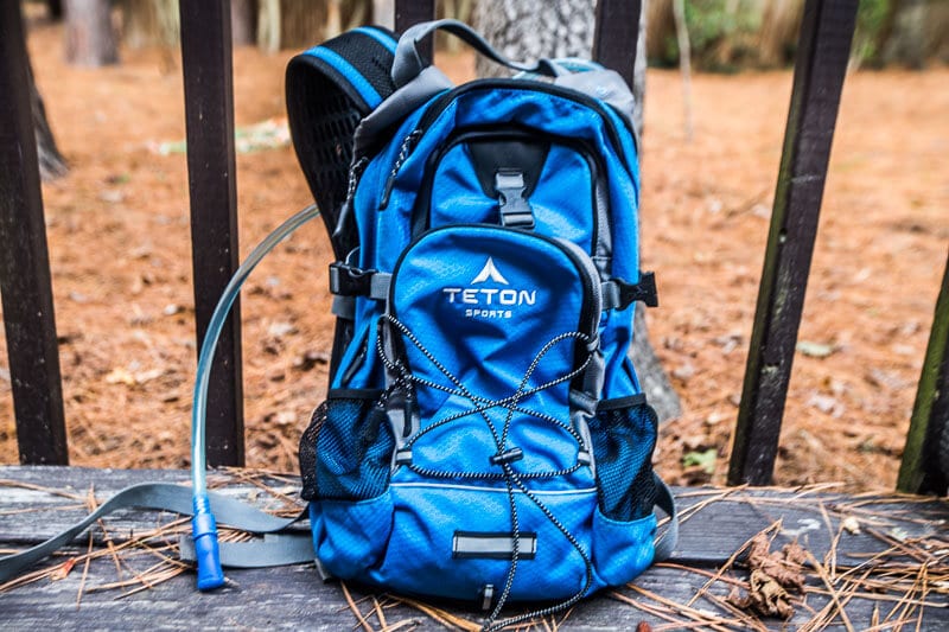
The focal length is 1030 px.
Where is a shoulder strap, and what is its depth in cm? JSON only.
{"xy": [333, 126], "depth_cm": 86.2}
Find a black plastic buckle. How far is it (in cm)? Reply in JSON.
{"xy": [513, 199], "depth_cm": 80.5}
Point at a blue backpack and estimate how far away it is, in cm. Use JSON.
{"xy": [488, 338], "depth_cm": 80.0}
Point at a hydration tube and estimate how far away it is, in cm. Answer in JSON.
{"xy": [202, 410], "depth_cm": 88.3}
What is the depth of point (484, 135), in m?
0.812
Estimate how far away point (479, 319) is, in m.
0.791
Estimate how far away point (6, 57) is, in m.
0.870
